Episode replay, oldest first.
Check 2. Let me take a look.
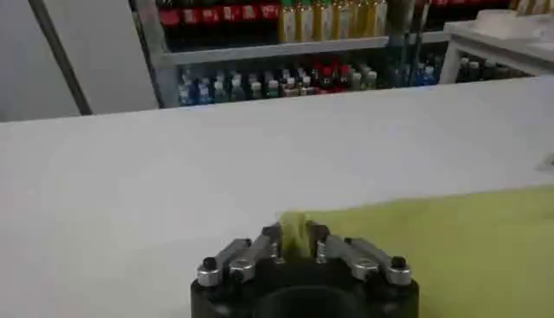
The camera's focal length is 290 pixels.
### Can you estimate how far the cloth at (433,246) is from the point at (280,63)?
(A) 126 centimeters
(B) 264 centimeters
A

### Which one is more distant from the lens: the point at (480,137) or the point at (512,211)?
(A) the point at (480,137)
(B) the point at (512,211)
A

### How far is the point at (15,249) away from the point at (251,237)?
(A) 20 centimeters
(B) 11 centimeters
A

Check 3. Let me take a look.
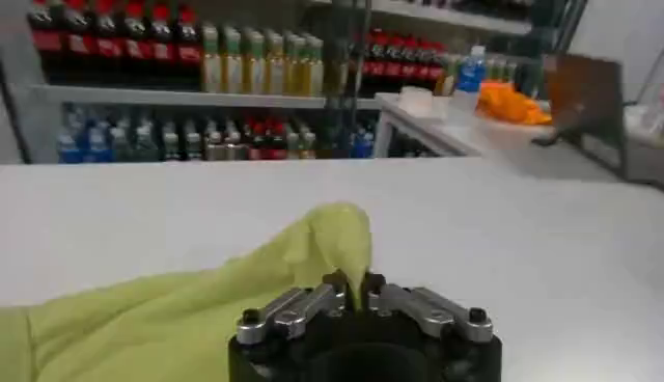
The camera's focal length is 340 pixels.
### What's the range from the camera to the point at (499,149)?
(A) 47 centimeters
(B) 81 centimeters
B

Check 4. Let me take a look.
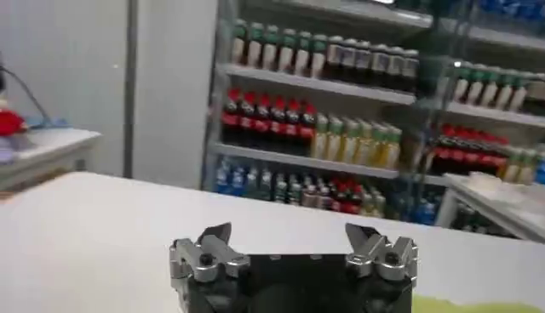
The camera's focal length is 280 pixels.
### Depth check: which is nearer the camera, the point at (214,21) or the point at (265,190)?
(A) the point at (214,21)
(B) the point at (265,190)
B

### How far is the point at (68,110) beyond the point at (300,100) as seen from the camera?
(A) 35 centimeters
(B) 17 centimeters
A

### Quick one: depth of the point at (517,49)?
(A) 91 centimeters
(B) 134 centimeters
B

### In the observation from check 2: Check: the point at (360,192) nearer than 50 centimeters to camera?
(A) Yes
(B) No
A

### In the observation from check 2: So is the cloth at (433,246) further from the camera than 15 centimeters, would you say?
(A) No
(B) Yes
B

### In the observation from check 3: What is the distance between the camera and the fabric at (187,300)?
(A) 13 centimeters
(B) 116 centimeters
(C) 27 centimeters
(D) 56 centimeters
C

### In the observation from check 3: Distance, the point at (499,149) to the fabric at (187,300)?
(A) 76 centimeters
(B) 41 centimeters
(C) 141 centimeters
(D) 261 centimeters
A

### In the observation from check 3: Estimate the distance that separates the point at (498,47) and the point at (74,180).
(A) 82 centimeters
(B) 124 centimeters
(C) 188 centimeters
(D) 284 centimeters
C

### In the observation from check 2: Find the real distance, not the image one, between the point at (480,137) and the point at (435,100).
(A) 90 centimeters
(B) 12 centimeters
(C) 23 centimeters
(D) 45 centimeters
B

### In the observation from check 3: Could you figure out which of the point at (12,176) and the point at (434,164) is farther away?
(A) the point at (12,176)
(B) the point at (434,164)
B

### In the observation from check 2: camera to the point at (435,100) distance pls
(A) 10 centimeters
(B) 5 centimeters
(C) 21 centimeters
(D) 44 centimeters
D

